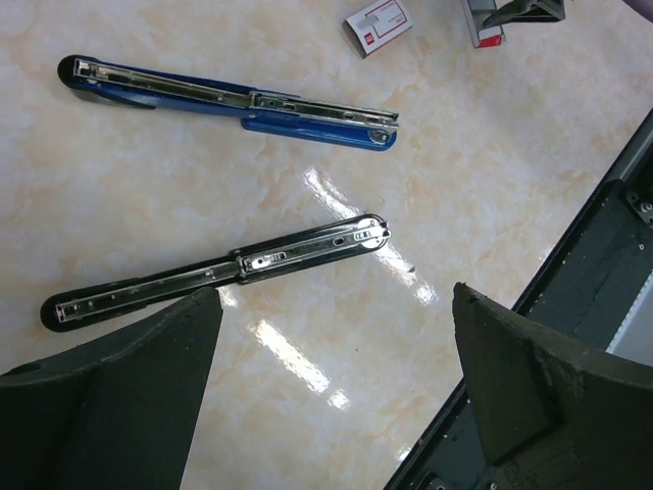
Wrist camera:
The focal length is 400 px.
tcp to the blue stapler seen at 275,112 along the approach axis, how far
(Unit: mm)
Something like 225 mm.
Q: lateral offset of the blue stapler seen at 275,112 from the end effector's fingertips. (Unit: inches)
It's 2.0 in to the left.
